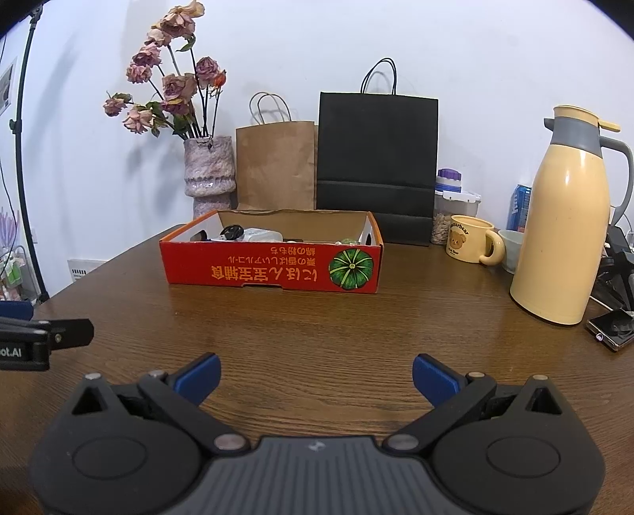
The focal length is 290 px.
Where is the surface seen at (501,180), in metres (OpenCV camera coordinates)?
(0.473, -0.276, 0.622)

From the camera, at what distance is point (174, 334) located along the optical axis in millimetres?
311

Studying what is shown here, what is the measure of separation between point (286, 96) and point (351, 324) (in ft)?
2.00

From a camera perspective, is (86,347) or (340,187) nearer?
(86,347)

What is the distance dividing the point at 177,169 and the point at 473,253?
2.694 feet

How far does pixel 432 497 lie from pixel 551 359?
34.3 cm

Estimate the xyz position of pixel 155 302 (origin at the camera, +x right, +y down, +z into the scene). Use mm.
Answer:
(-235, 23, 378)

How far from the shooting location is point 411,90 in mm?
575

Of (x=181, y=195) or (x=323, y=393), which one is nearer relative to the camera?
(x=323, y=393)

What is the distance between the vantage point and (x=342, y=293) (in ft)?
1.35

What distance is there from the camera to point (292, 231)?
2.005ft

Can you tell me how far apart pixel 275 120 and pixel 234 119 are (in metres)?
0.12

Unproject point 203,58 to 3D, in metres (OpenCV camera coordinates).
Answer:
(-0.246, -0.486, 0.453)

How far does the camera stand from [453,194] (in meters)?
0.56

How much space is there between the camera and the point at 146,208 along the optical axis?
838 mm

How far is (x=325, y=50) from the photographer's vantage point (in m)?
0.56

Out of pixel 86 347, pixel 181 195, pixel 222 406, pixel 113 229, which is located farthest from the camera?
pixel 113 229

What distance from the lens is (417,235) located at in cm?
61.2

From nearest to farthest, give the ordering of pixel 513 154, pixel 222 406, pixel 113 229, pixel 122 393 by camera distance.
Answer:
pixel 122 393 → pixel 222 406 → pixel 513 154 → pixel 113 229

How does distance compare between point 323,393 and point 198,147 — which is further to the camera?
point 198,147

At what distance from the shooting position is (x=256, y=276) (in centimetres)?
41.0

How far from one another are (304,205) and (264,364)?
0.48m

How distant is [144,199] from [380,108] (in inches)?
30.41
